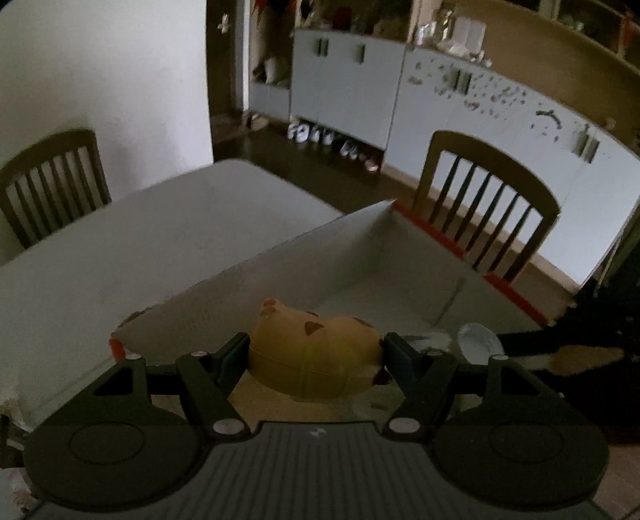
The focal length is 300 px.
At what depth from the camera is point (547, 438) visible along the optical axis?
0.142 feet

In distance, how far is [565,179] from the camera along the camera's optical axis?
1176mm

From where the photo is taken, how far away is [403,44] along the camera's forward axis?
4.653ft

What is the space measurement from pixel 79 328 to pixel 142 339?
18.4 cm

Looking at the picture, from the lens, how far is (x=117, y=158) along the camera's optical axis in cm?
91.4

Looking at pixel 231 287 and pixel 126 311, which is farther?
pixel 126 311

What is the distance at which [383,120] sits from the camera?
6.025 ft

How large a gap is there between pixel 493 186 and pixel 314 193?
3.649ft

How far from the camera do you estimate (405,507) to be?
36 mm

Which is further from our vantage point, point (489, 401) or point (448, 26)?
point (448, 26)

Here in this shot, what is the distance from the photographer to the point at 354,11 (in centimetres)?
171.7

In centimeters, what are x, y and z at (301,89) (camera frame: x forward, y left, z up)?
(216.1, 13.2, 145.4)

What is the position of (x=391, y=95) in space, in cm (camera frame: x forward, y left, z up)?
(169.1, -48.8, 111.9)

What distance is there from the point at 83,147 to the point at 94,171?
100 mm

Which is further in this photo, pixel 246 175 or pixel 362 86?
pixel 362 86

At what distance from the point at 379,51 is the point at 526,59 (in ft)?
3.16

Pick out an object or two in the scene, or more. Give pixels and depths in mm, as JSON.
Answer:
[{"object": "white table", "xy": [120, 248], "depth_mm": 359}]

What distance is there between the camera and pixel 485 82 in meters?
1.23
